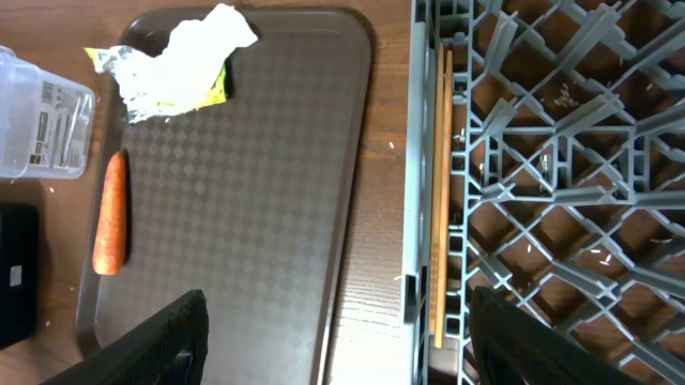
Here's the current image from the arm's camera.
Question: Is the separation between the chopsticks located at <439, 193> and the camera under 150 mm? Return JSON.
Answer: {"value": false}

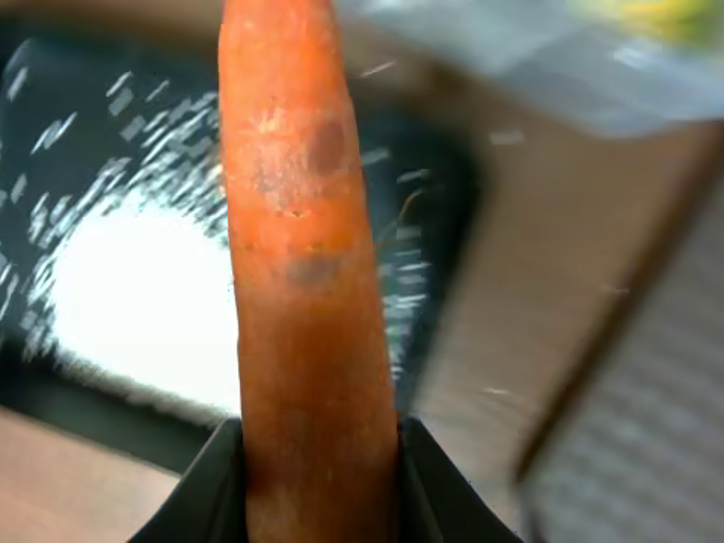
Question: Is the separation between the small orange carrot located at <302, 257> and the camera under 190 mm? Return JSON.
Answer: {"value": true}

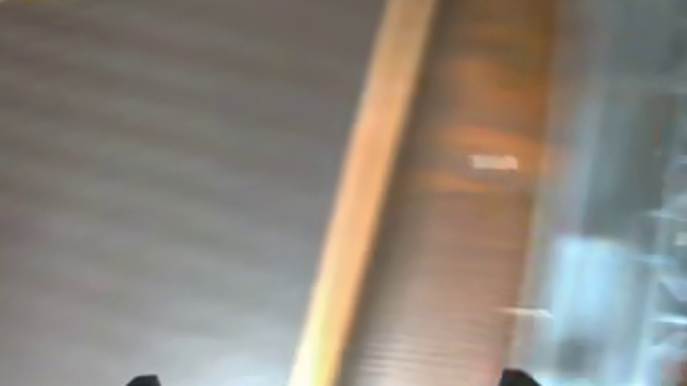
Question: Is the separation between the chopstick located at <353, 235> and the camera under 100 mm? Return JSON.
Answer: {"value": false}

